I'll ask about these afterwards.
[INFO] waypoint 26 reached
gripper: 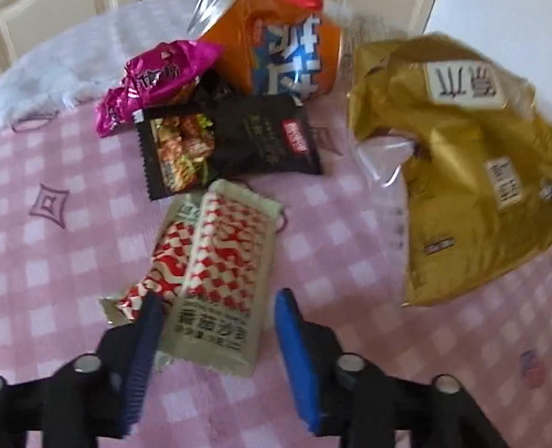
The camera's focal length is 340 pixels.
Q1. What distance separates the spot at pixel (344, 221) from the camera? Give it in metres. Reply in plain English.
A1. Around 0.166 metres.

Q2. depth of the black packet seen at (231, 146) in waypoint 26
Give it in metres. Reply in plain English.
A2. Depth: 0.165 metres.

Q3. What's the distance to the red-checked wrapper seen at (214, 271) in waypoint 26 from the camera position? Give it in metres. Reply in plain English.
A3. The camera is 0.126 metres from the red-checked wrapper seen at (214, 271) in waypoint 26.

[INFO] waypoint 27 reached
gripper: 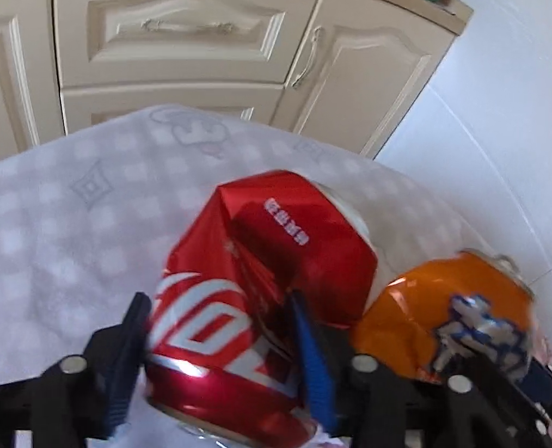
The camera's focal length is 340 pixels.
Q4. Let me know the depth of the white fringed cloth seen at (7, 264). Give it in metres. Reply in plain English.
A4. I'd estimate 0.112 metres.

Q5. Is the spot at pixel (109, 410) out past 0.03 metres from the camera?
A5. yes

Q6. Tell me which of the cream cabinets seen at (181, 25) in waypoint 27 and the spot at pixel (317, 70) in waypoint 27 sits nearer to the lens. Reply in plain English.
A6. The cream cabinets seen at (181, 25) in waypoint 27 is closer.

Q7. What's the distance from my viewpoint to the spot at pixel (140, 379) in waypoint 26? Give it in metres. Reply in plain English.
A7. Approximately 0.077 metres.

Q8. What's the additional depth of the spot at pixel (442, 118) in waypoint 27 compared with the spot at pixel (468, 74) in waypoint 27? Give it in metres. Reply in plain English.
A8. The spot at pixel (442, 118) in waypoint 27 is 0.100 metres farther back.

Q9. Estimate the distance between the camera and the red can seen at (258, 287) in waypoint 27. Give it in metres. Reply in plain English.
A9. It's 0.102 metres away.

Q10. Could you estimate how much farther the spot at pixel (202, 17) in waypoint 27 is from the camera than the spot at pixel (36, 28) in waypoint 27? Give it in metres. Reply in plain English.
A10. The spot at pixel (202, 17) in waypoint 27 is 0.108 metres farther back.

